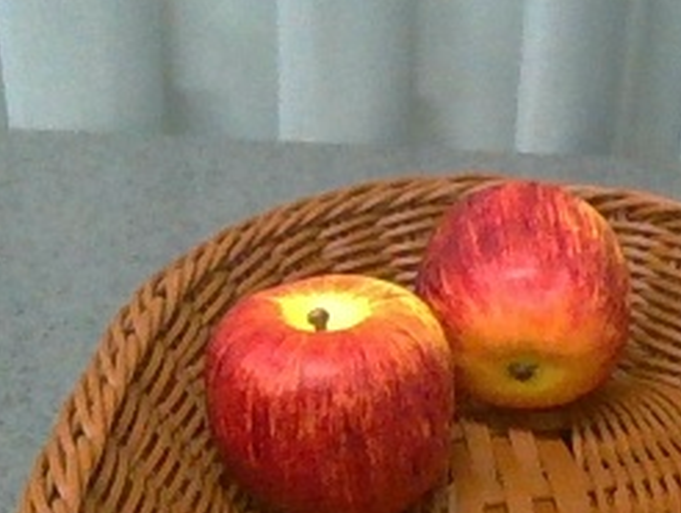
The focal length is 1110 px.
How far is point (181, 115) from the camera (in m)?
0.70
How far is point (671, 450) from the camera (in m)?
0.37
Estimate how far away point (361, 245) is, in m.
0.41
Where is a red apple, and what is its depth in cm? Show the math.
Location: (328, 384)
Edge pixels: (209, 402), (452, 402)
Size in the image = 452 − 209 = 243 px
Physical size ≈ 6.8 cm
Depth = focal length × physical size / size in the image = 1110 × 6.8 / 243 = 31.1 cm
